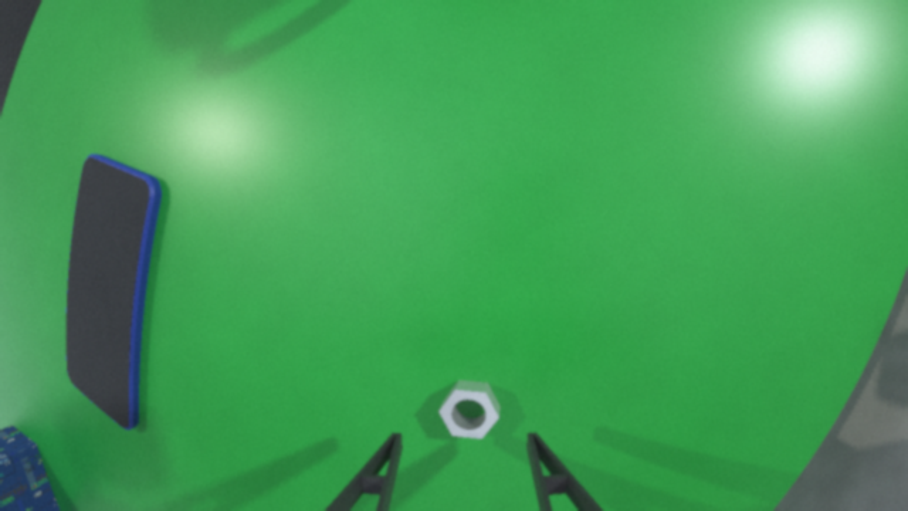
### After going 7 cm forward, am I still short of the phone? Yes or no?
no

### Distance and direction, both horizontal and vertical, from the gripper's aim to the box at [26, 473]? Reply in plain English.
For a straight-on approach to the box, shift the end effector 37.3 cm left and 13.7 cm down.

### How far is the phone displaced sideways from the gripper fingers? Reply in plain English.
In the left-right direction, the phone is displaced from the claw by 18.6 cm left.

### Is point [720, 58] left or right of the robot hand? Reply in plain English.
From the hand's current position, point [720, 58] is to the right.

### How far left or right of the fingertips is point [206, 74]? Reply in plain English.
Lining my fingers up with point [206, 74] takes a sideways move of 12.1 cm left.

